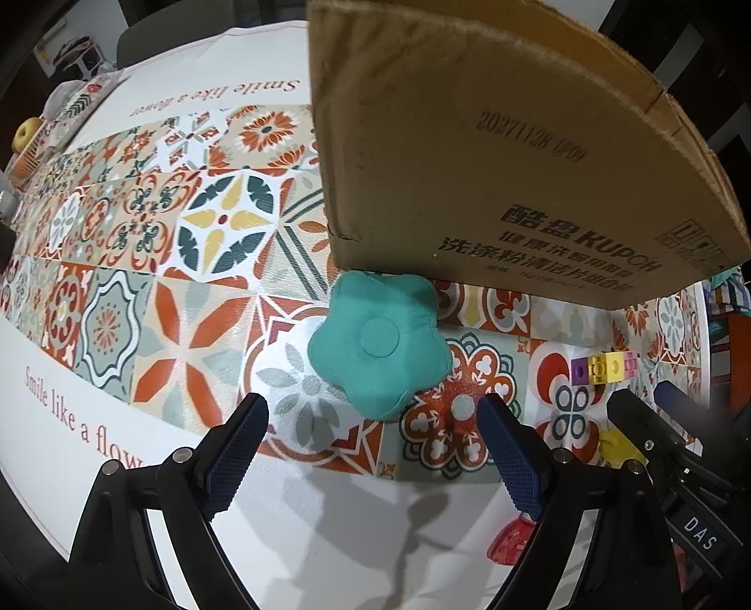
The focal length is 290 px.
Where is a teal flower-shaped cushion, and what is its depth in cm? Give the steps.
Location: (379, 346)
Edges: (332, 290), (435, 385)
Span in pixels = sqrt((435 - 332)**2 + (385 - 290)**2) = 140 px
Actual span ~ 7.6 cm
Depth = focal length * actual span / span in pixels = 290 * 7.6 / 140 = 15.7 cm
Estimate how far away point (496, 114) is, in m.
0.053
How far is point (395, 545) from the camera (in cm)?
13.9
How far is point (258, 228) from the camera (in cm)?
19.1
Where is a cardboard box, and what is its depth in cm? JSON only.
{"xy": [494, 142], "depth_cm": 6.3}
